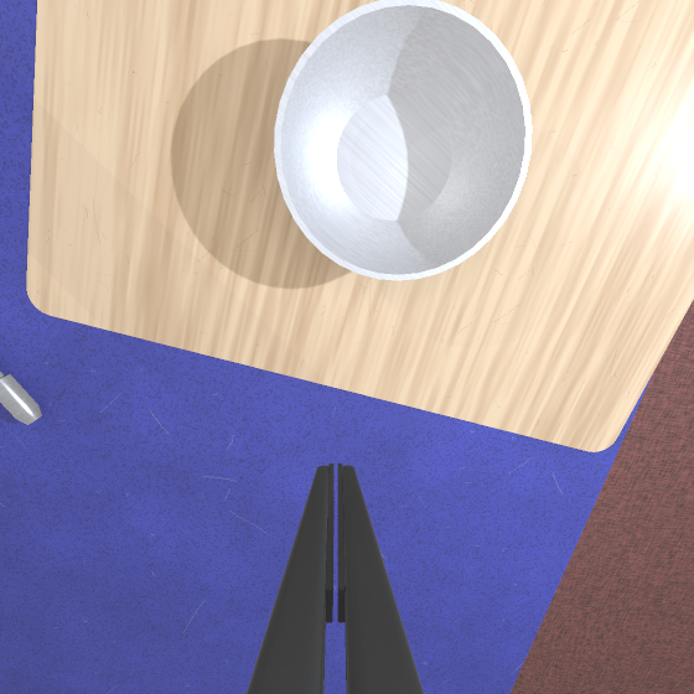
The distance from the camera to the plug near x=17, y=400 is 256 mm.
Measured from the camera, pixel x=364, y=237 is 224 mm away.
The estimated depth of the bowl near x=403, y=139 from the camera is 218 mm.
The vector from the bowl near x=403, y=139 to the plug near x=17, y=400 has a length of 273 mm.
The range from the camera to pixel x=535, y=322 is 255 mm.
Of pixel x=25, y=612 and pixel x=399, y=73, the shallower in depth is pixel x=399, y=73.
